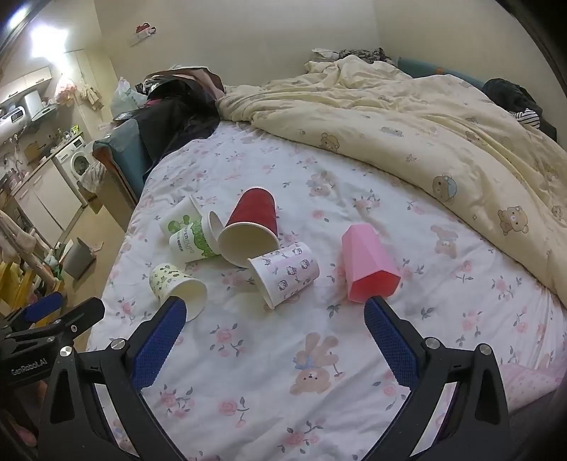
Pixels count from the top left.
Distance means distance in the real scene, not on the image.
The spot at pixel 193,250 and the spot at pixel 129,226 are 0.269 m apart.
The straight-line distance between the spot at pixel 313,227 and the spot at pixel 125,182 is 0.538 m.
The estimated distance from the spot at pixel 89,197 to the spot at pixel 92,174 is 0.247 m.
